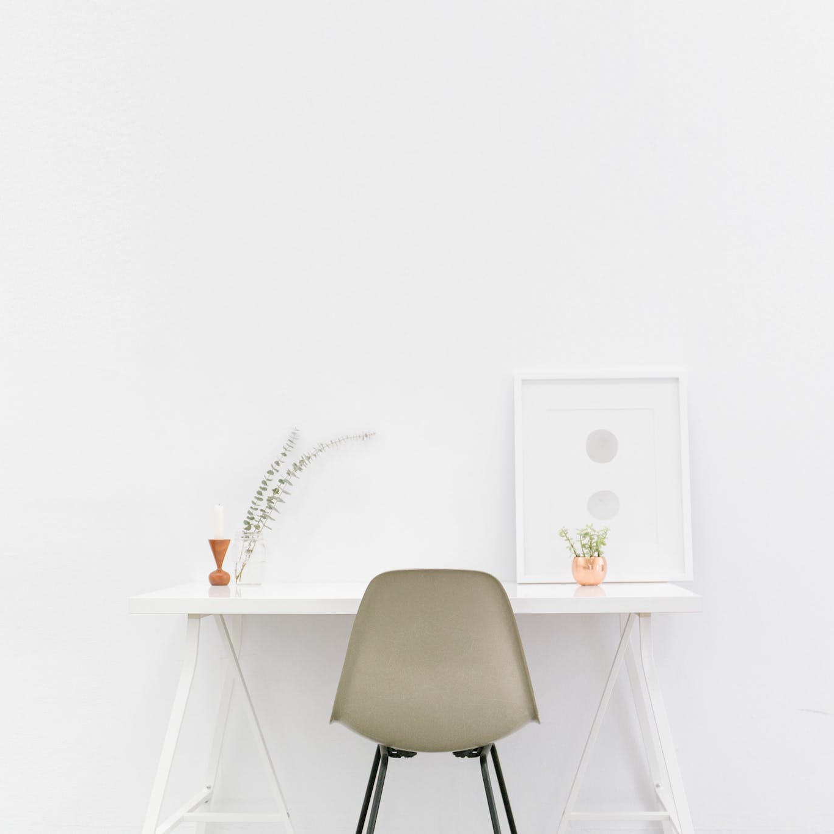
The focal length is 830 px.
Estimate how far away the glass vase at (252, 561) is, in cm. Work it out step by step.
Edges: (246, 535), (243, 584)
True size ≈ 13.6 cm
Size in the image = √((246 - 243)² + (584 - 535)²) = 49 px
Distance = focal length · true size / size in the image = 830 · 13.6 / 49 = 230.4 cm
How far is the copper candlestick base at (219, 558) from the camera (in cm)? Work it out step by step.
Edges: (219, 538), (219, 586)
True size ≈ 12.5 cm
Size in the image = 586 - 538 = 48 px
Distance = focal length · true size / size in the image = 830 · 12.5 / 48 = 216.1 cm
